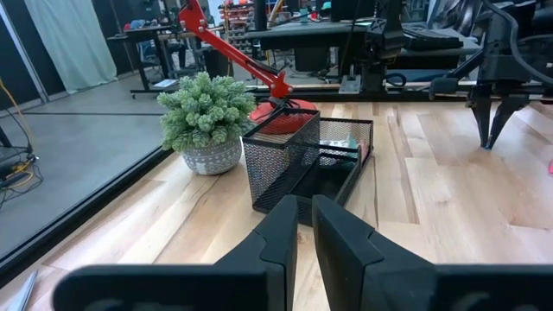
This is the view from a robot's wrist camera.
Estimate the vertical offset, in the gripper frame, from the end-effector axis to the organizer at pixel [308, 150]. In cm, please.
It's 6 centimetres down in the gripper's frame.
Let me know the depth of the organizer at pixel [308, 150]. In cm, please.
I'd estimate 36 centimetres.
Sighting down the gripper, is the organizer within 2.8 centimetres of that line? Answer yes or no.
no
